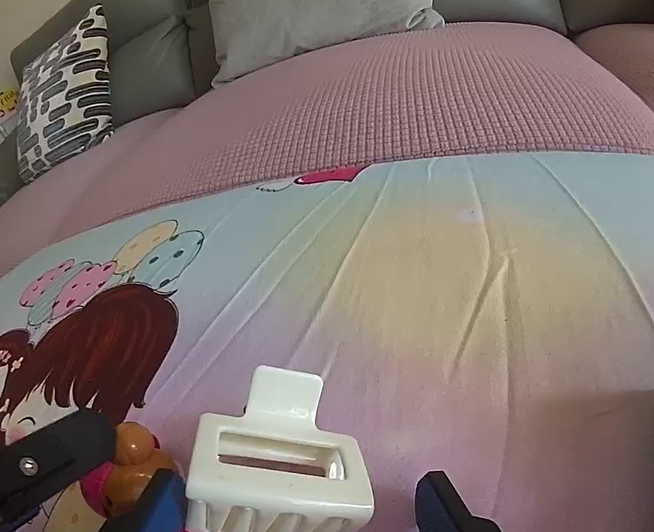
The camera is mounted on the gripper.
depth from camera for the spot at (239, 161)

The depth of the spot at (239, 161) is 39.4 cm.

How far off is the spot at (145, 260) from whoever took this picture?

The distance from the camera to the spot at (145, 260) comes out to 28.8 cm.

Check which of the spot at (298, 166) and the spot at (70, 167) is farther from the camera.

Measured from the camera, the farther of the spot at (298, 166) and the spot at (70, 167) is the spot at (70, 167).

